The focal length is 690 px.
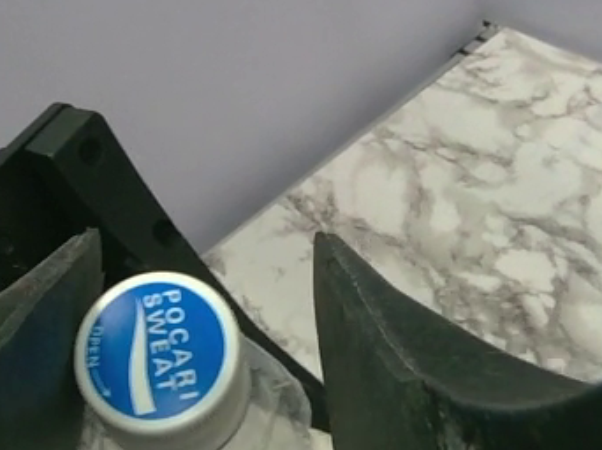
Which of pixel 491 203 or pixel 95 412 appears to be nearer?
pixel 95 412

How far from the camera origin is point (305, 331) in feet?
2.34

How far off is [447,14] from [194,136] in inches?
14.87

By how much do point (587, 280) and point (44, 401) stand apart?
0.63 metres

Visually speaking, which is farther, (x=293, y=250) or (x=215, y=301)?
(x=293, y=250)

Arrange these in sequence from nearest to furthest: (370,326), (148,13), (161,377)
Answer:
(370,326) → (161,377) → (148,13)

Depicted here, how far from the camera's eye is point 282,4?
2.398 feet

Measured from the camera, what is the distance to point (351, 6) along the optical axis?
78.7 cm

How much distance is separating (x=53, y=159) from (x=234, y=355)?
0.09 metres

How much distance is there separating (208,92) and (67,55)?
166mm

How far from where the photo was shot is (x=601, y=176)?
0.71m

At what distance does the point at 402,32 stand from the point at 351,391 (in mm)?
815

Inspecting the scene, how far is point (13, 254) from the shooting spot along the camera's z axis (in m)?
0.18

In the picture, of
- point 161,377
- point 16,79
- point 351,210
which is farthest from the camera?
point 351,210

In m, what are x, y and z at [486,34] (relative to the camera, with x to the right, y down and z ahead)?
(0.240, -0.248, 0.899)

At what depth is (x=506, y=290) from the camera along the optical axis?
672 mm

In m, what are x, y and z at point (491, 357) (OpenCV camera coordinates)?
(0.022, 0.015, 0.086)

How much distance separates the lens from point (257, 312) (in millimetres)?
745

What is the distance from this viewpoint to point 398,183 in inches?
31.14

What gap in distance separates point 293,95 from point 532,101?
272mm

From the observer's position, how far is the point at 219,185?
813mm

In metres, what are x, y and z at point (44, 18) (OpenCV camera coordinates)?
(-0.230, -0.185, 0.588)
